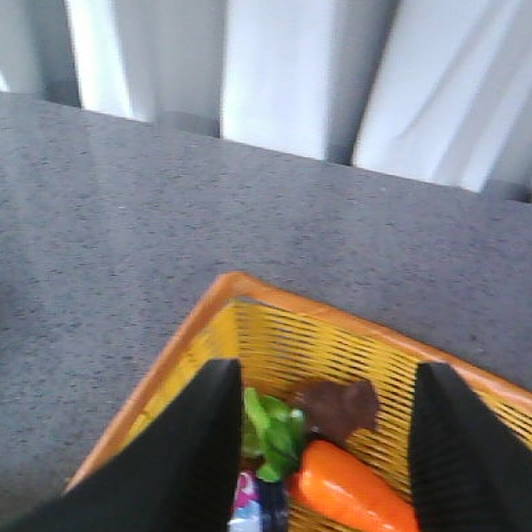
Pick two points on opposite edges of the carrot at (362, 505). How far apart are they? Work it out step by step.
True span: about 3.4 cm
Edge pixels: (352, 527), (378, 476)
Span in pixels = sqrt((378 - 352)^2 + (527 - 476)^2) = 57 px
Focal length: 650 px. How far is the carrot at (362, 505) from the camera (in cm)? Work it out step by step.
Distance = focal length * true span / span in pixels = 650 * 3.4 / 57 = 38.8 cm
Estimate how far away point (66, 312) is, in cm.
50.4
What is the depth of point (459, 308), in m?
0.561
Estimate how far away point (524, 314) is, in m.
0.568
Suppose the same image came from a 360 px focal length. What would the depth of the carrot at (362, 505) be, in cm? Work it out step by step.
Distance = focal length * true span / span in pixels = 360 * 3.4 / 57 = 21.5 cm
